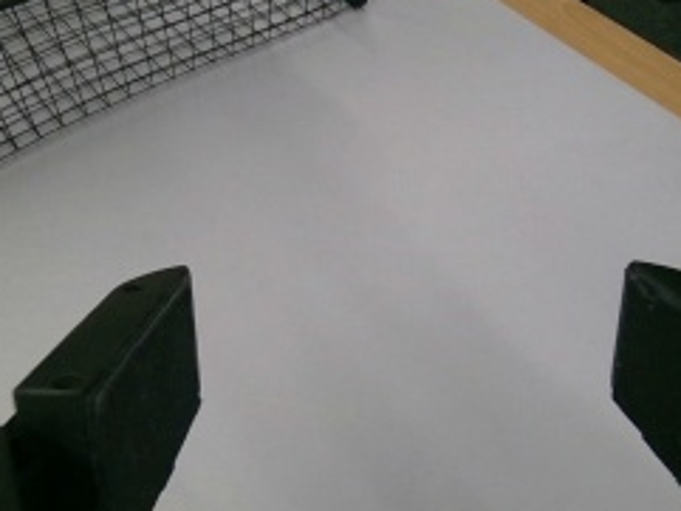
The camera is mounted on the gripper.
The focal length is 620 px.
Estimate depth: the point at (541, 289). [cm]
28.3
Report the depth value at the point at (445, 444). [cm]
24.2
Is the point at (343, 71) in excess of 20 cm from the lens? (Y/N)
Y
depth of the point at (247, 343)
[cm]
26.5
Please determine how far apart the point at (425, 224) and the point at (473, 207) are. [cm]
2.8
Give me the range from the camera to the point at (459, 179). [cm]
32.1
